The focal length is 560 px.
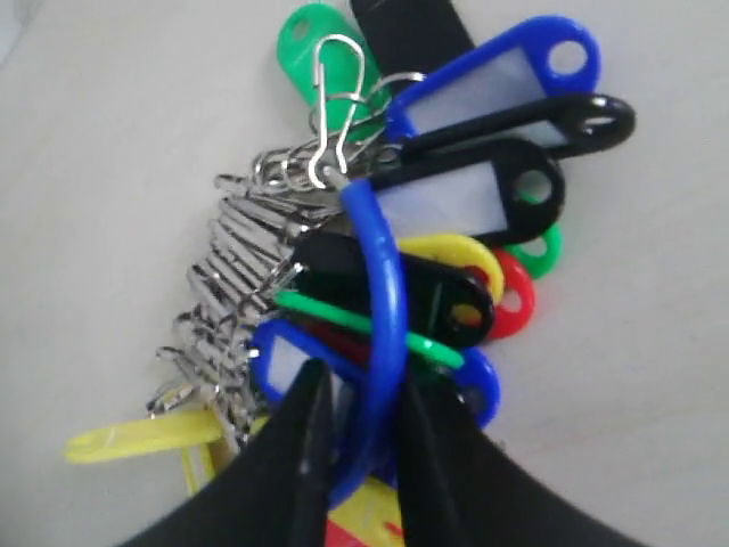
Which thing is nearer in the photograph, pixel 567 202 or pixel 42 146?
pixel 567 202

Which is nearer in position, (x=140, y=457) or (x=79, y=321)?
(x=140, y=457)

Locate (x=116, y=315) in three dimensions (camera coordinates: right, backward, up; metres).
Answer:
(-0.095, -0.219, -0.025)

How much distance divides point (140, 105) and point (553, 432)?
18.0 centimetres

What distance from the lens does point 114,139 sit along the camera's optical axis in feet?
0.73

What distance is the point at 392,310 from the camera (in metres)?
0.10

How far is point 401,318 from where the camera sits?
101 mm

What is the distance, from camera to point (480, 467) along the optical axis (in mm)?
77

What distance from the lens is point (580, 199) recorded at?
119 millimetres

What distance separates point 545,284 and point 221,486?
0.264 ft

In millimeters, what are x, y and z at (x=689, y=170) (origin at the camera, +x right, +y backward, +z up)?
(62, -108, 15)

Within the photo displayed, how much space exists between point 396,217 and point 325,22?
0.07 meters

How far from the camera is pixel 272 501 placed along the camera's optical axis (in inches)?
2.64

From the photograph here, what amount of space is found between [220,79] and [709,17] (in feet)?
0.46

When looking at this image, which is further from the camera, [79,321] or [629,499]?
[79,321]

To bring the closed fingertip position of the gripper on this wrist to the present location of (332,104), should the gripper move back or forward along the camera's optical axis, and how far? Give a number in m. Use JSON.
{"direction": "forward", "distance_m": 0.034}

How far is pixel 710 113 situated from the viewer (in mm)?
106

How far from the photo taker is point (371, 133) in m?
0.14

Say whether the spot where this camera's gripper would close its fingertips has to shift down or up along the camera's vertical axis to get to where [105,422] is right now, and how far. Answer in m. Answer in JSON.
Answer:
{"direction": "down", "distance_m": 0.035}

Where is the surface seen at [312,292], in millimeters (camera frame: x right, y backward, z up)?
(-12, -136, -10)

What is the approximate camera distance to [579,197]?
0.391ft

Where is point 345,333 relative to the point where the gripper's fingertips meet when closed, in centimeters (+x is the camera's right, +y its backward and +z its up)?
(-0.3, -0.3, 1.4)

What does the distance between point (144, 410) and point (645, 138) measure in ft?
0.60

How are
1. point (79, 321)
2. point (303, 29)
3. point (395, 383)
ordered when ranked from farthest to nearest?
point (79, 321), point (303, 29), point (395, 383)

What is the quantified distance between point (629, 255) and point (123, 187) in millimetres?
181

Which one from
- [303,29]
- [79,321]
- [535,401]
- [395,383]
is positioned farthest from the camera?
[79,321]

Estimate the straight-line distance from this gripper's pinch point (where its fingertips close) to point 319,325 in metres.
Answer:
0.02
